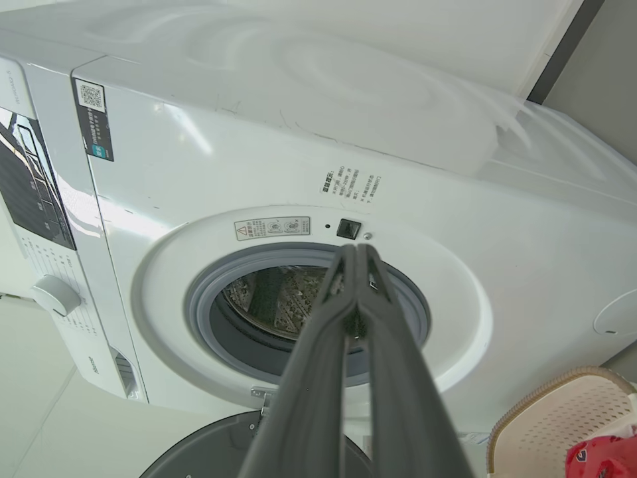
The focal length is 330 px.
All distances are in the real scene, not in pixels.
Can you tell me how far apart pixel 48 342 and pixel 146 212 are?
131.3cm

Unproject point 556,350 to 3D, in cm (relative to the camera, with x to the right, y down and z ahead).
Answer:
(33.9, 16.0, 43.1)

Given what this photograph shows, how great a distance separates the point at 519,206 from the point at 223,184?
271 mm

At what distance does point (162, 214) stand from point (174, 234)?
0.03 meters

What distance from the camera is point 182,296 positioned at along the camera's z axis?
44.0cm

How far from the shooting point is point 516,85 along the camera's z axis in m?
0.74

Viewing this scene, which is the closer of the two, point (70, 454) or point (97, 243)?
point (97, 243)

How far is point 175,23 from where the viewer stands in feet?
1.31

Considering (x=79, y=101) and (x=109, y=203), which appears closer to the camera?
(x=79, y=101)

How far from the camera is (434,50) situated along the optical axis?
713 millimetres

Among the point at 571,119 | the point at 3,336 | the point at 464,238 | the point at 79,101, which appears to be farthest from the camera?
the point at 3,336

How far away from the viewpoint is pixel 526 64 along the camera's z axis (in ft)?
2.33

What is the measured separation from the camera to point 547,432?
18.94 inches

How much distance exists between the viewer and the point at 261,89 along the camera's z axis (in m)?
0.31

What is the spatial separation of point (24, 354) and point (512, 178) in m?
1.62

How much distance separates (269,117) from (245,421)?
51.6cm

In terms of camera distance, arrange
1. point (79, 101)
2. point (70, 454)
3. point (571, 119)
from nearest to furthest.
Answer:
1. point (79, 101)
2. point (571, 119)
3. point (70, 454)

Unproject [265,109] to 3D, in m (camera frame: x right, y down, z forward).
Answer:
(-0.044, -0.109, 0.278)

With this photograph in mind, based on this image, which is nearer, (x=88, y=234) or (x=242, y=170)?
(x=242, y=170)

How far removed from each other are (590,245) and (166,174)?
1.371 feet

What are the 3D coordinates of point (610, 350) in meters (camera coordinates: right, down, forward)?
(0.424, 0.163, 0.426)

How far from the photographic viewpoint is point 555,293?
355 millimetres

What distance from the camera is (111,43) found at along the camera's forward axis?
304mm
